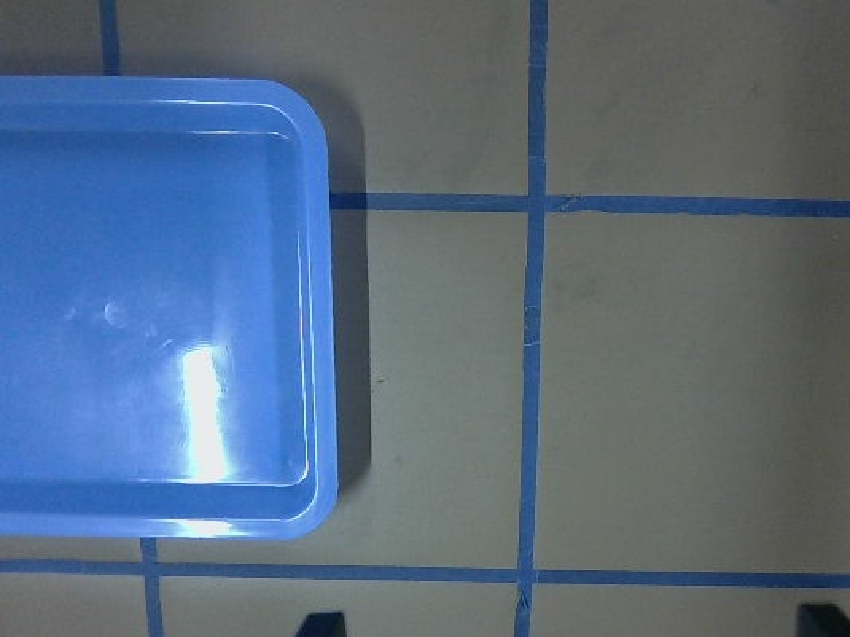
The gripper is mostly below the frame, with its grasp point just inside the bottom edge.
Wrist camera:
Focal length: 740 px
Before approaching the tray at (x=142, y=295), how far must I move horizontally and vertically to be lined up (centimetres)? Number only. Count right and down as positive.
(-23.8, -6.9)
